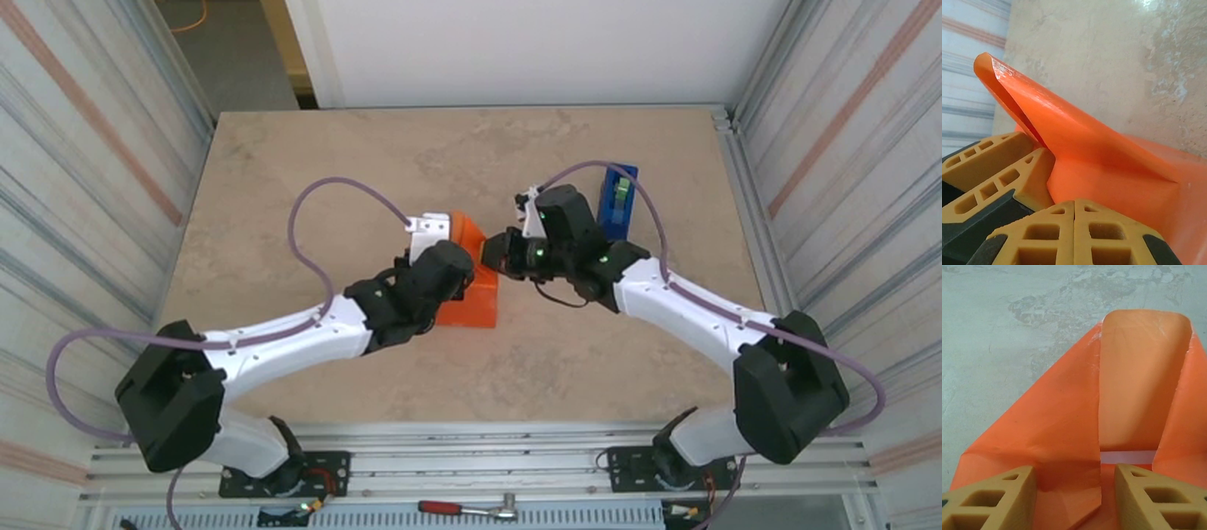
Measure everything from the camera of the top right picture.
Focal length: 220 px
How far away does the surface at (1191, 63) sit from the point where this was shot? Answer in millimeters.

223

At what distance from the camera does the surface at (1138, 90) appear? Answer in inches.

10.6

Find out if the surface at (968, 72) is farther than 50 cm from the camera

yes

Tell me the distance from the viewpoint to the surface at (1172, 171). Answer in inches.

3.3

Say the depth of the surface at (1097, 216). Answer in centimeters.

7.6

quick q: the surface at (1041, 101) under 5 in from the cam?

yes

